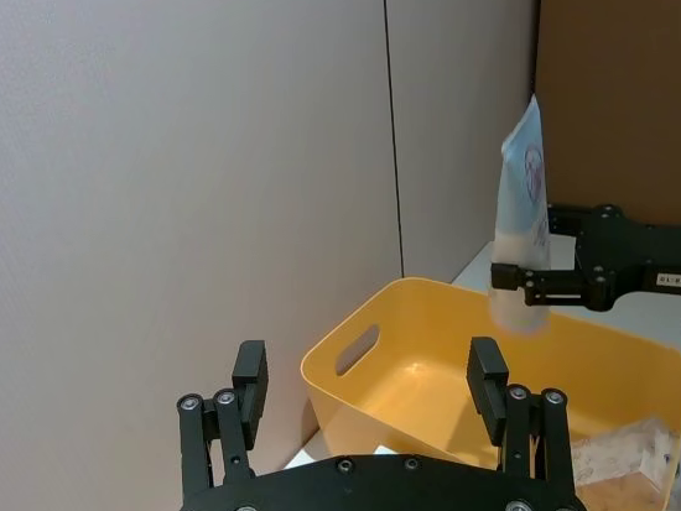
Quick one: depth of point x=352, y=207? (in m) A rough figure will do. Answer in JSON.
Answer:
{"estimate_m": 0.50}
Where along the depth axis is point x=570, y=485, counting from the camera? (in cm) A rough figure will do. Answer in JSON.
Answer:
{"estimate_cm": 13}
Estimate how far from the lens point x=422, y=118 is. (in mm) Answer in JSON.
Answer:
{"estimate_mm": 583}
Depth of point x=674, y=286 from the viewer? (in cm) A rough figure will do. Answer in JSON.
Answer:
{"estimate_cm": 30}
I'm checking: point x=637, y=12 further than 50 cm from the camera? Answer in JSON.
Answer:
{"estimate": true}
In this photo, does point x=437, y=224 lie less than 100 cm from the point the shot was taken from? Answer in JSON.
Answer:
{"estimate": true}
